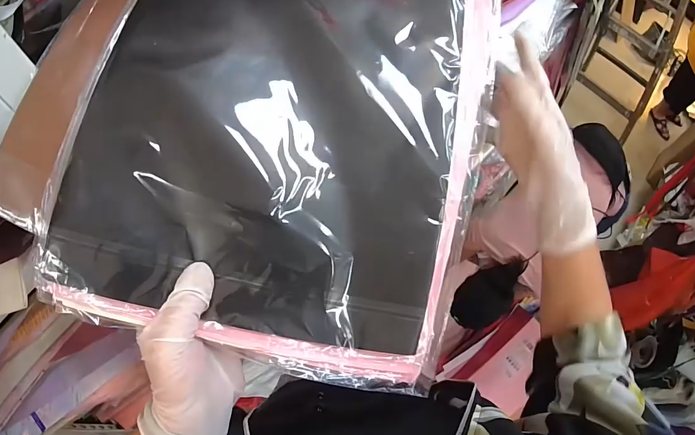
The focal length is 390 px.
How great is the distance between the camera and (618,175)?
39.66 inches

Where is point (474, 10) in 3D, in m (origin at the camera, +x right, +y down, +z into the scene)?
(0.123, -0.190, 0.308)

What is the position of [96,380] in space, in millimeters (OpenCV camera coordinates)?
(-376, 257, 457)

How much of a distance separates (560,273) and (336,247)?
23.5cm

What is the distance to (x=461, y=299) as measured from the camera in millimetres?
1212

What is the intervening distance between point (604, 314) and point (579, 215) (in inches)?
4.35

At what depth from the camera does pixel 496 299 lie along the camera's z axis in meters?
1.266

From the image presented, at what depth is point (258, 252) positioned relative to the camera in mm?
246

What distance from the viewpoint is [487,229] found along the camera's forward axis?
115.7 centimetres

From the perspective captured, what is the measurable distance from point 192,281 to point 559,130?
306 mm

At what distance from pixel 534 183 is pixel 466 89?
10.8 cm

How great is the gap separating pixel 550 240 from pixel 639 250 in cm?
86.1

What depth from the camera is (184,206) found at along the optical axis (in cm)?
23.3

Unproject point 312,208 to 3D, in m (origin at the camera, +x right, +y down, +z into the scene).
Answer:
(-0.023, -0.006, 0.256)

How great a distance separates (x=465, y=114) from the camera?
11.78 inches

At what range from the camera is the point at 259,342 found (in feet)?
0.794

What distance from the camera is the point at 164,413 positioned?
218mm

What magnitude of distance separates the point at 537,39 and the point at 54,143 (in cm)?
84.9
